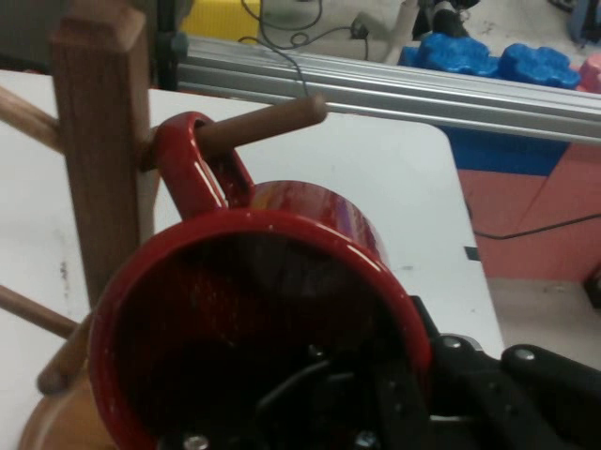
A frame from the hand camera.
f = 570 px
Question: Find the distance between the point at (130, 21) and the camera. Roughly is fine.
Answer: ~191 mm

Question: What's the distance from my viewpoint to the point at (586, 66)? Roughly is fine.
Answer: ~1058 mm

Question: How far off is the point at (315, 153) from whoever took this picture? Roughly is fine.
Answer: ~644 mm

